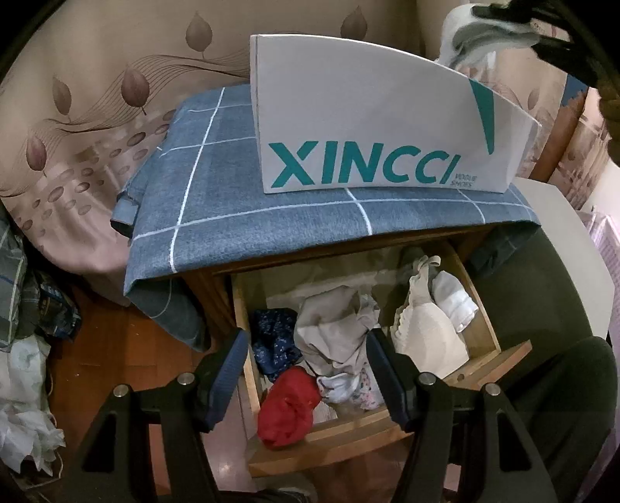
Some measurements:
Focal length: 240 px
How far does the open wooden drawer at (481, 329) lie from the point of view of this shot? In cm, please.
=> That's 30.7 centimeters.
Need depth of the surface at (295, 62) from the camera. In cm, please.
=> I'd say 9.3 centimeters.
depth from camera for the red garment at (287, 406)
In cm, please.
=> 19.1 centimeters or so.
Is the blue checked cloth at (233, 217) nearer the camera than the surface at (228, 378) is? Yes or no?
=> No.
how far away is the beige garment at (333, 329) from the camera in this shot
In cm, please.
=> 26.7 centimeters, roughly.
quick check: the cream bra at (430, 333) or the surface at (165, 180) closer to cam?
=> The nearer one is the surface at (165, 180).
